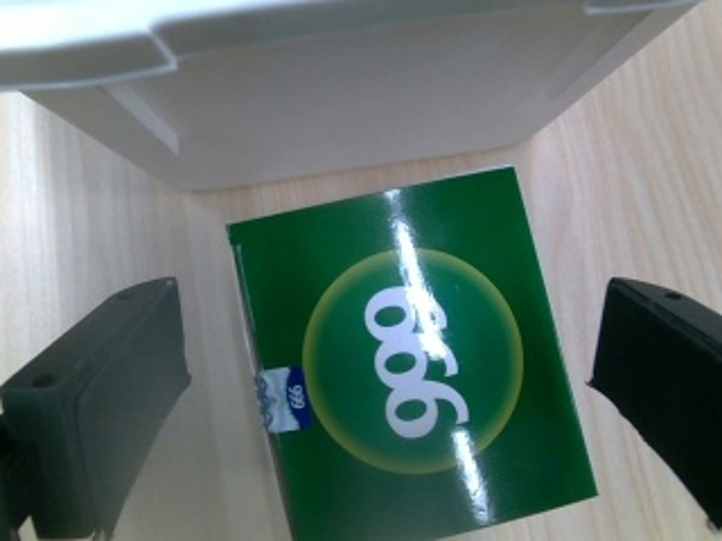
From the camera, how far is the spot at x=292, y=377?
approximately 4.7 in
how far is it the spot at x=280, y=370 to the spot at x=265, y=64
approximately 2.8 in
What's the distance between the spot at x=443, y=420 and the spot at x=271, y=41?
approximately 3.6 in
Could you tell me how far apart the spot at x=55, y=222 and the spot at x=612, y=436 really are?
approximately 9.5 in
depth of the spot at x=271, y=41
approximately 3.3 in
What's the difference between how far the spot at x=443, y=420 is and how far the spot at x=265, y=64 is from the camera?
approximately 0.9 in
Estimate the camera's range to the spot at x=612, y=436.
approximately 7.9 in
